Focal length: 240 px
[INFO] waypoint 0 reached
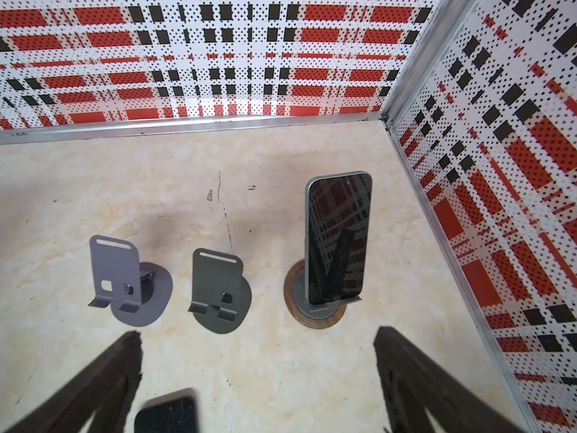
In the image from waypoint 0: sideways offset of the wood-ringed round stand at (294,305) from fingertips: Right by 2.1 inches.
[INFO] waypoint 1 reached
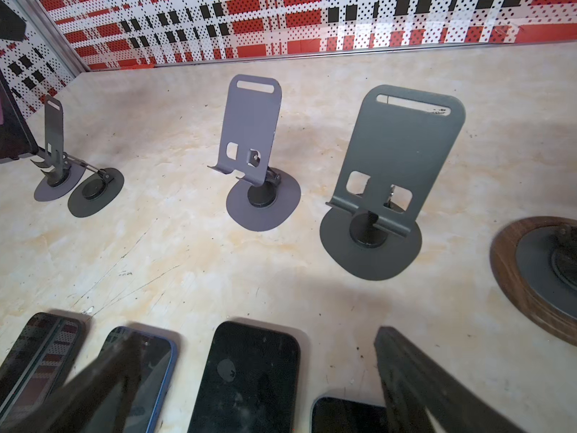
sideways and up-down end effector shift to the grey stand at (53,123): Left by 9.4 inches; up by 1.8 inches.
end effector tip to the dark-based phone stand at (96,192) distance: 13.5 inches.
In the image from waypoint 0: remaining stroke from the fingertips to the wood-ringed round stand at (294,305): 7.5 inches.
